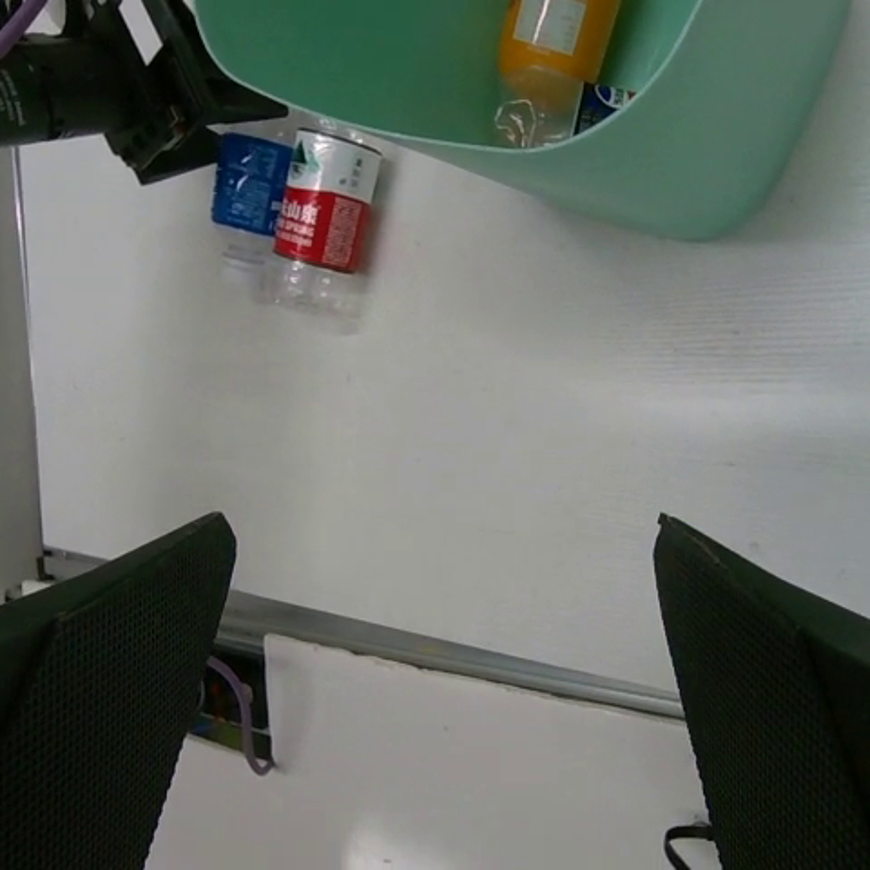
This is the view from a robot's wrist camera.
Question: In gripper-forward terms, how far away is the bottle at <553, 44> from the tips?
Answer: approximately 35.5 centimetres

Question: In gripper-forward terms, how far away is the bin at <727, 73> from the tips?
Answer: approximately 16.4 centimetres

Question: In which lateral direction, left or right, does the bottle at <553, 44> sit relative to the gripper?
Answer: right

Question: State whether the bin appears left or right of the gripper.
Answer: right

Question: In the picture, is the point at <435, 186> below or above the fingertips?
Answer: above

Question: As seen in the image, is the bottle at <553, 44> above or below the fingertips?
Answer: above

